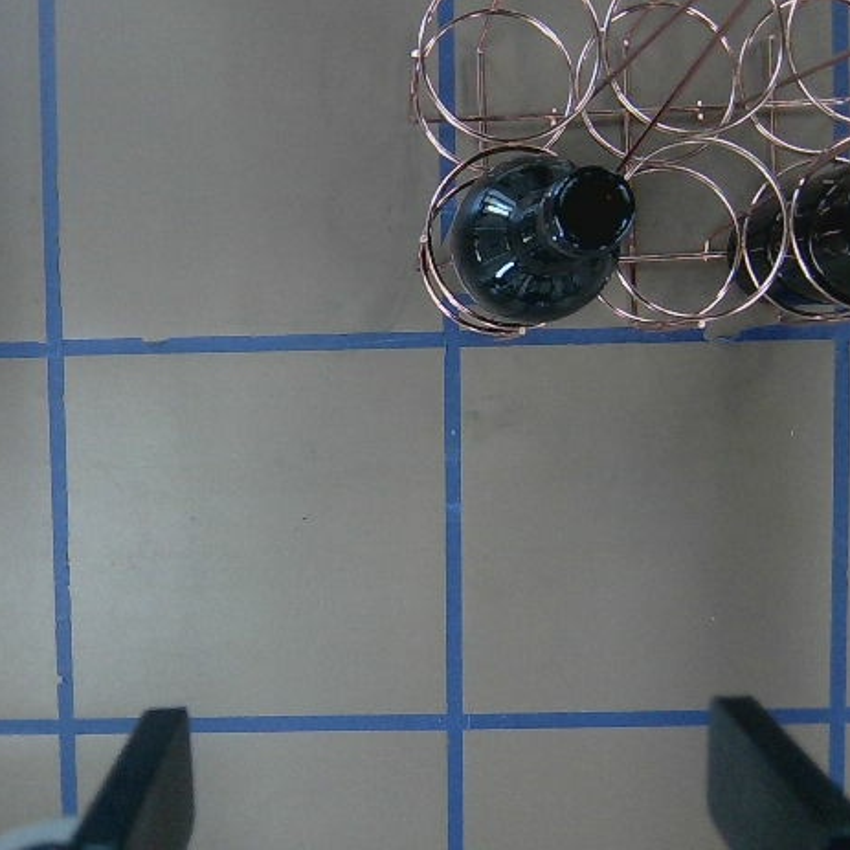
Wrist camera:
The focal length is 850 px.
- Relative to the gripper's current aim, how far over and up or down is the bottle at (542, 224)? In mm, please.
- right by 40 mm, up by 108 mm
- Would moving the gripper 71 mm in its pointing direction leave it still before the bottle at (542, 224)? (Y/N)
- Y
